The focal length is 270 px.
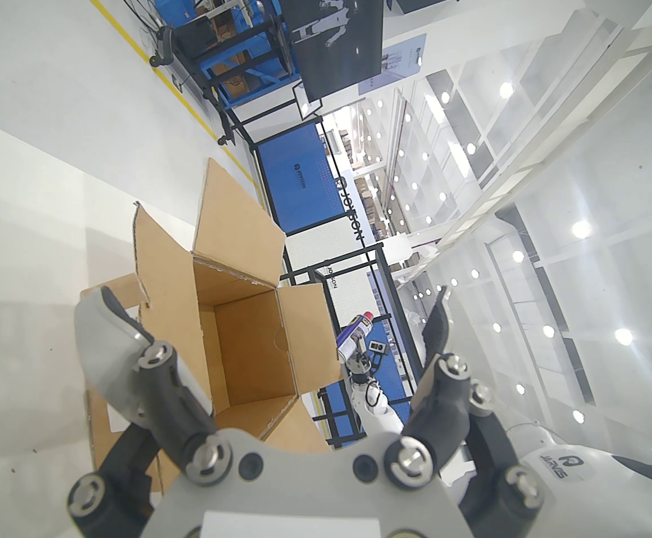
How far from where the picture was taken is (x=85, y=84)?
118.3cm

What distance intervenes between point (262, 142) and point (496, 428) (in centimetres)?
445.3

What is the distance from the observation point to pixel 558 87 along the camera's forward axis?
3.618 metres

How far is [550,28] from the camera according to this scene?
3.306m

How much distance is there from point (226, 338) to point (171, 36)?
8.872ft

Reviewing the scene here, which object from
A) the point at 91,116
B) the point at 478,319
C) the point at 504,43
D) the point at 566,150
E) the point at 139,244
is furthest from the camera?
the point at 478,319

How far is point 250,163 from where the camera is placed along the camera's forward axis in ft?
12.007

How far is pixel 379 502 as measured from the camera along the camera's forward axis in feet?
0.170

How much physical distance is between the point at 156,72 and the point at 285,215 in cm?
214.5

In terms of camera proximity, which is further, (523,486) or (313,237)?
(313,237)

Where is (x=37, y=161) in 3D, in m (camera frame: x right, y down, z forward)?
(-0.360, -0.136, 0.293)

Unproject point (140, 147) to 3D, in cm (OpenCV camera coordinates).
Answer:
(-108.6, -71.5, 148.5)

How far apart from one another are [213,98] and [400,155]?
13.596 feet

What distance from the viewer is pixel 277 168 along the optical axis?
153.85 inches

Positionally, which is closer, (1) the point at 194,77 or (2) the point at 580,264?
(1) the point at 194,77

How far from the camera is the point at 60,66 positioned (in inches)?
41.59

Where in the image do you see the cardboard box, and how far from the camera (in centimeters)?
(246,325), 51.2 centimeters

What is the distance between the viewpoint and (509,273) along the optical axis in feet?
16.448
